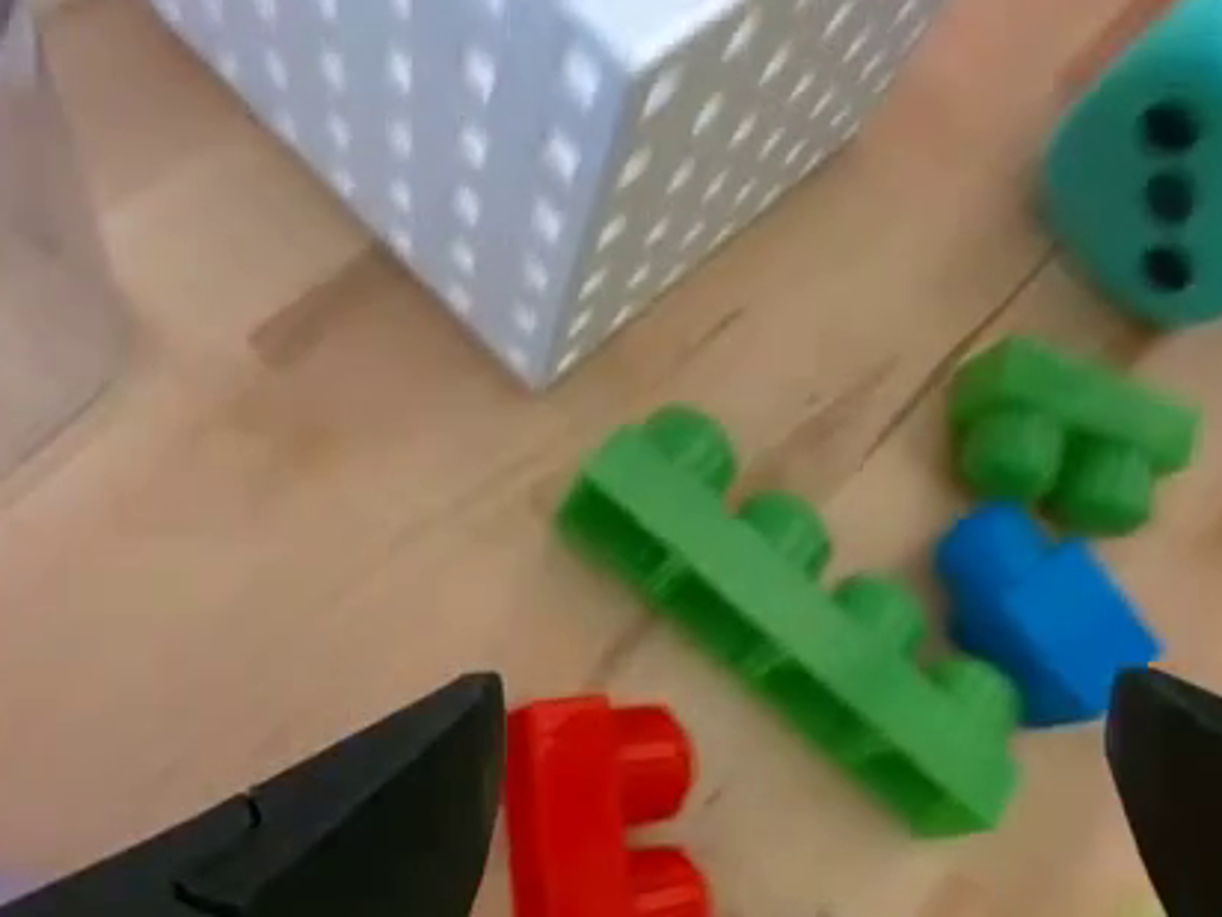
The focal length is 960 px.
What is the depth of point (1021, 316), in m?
0.306
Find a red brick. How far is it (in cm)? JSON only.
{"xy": [603, 853], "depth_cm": 19.6}
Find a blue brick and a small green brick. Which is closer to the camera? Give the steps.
Blue brick: pixel (1036, 603), depth ≈ 24.3 cm
Small green brick: pixel (1072, 434), depth ≈ 26.9 cm
Depths: 24.3 < 26.9
Answer: blue brick
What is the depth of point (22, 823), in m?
0.193
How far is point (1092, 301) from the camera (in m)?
0.316
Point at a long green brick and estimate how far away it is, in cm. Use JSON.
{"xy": [793, 627], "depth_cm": 22.0}
